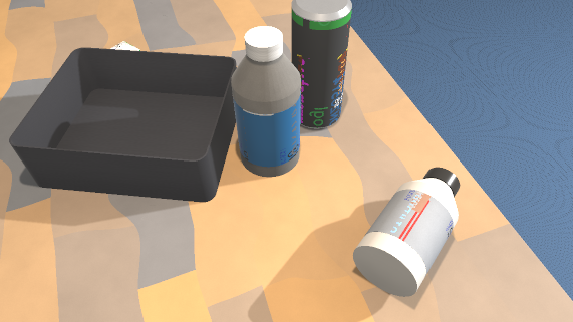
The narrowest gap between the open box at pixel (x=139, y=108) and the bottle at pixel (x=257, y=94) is 13 millimeters.
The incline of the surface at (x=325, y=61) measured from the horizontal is 90 deg.
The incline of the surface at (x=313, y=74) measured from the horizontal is 90 deg.
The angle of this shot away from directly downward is 42 deg.
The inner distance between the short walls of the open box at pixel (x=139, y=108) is 173 millimeters.
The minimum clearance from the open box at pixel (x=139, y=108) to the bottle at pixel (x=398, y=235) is 141 millimeters.
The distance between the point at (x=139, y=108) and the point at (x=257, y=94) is 194 millimeters.
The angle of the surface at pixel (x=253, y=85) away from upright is 32 deg.
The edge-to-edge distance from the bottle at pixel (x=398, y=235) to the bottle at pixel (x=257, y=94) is 101 millimeters.
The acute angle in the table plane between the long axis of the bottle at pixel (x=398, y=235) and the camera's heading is 37 deg.
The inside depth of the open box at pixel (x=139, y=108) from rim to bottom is 55 millimeters.
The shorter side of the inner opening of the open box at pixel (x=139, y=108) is 143 millimeters.
